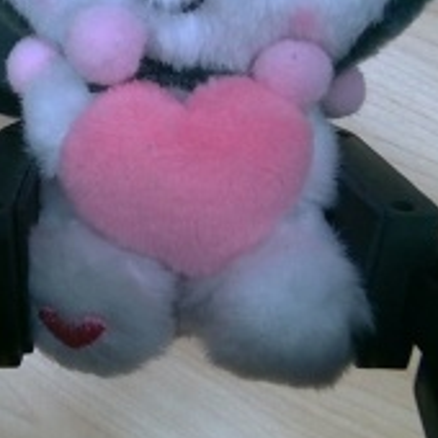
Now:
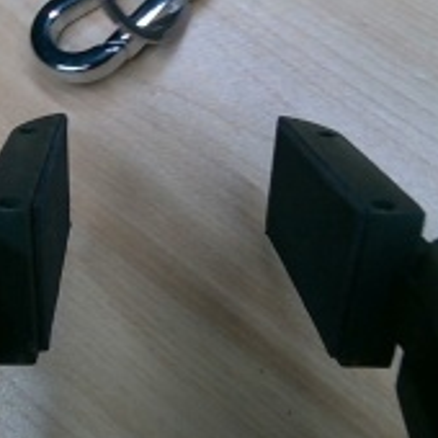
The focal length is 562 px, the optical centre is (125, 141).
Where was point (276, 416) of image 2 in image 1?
out of view
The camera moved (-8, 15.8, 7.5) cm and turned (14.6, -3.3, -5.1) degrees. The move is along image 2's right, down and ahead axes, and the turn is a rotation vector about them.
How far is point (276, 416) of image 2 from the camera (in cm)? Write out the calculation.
Same point in image 1: out of view, so can't triangulate
Depth ~ 10.3 cm
